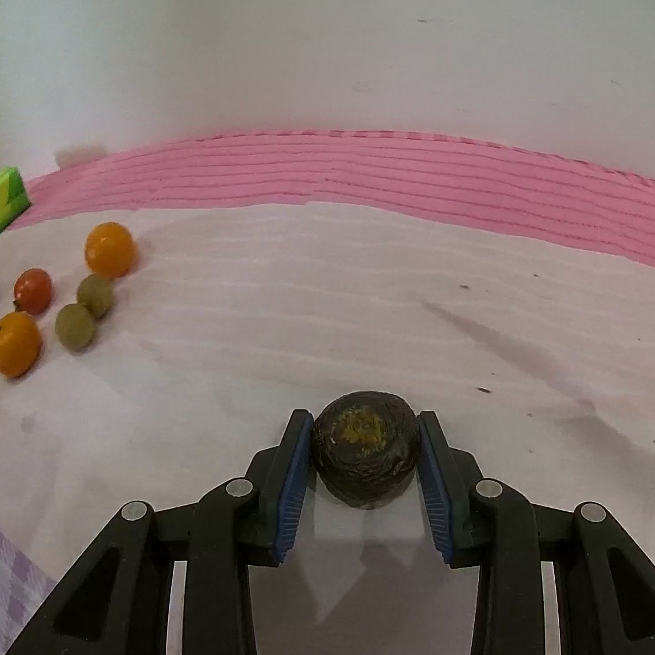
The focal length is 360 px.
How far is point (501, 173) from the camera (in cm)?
26.1
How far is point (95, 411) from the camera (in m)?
0.126
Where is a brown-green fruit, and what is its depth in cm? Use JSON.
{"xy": [75, 328], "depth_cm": 13.7}
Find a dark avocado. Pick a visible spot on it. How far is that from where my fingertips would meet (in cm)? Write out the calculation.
Where the fingertips would meet: pixel (366, 427), depth ≈ 12.9 cm
Dark avocado: pixel (365, 436), depth ≈ 10.5 cm
Forward = object depth − fingertip depth = 10.5 − 12.9 = -2.4 cm
Right of the fingertips ≈ -0.1 cm
Down from the fingertips ≈ -0.4 cm
Straight-line distance = √(forward² + right² + down²) = √((-2.4)² + (-0.1)² + (-0.4)²) = 2.4 cm
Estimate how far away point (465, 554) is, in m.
0.062
